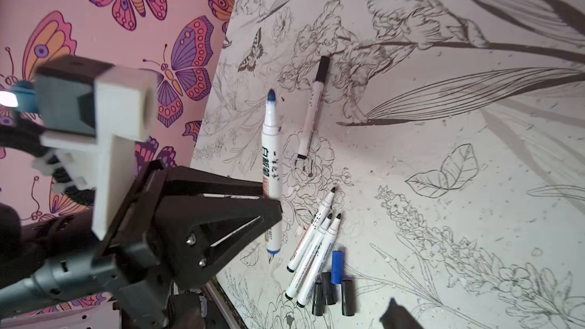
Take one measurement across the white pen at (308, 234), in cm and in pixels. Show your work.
Actual span ≈ 12.4 cm
Edge pixels: (289, 271), (334, 187)
Span in the image = √((334 − 289)² + (271 − 187)²) = 95 px
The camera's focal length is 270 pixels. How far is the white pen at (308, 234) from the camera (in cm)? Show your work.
Depth = focal length × actual span ÷ span in the image = 270 × 12.4 ÷ 95 = 35.2 cm
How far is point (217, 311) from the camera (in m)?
0.474
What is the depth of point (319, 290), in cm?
32.6
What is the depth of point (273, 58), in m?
0.467
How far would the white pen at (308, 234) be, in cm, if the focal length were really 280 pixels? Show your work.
Depth = focal length × actual span ÷ span in the image = 280 × 12.4 ÷ 95 = 36.5 cm
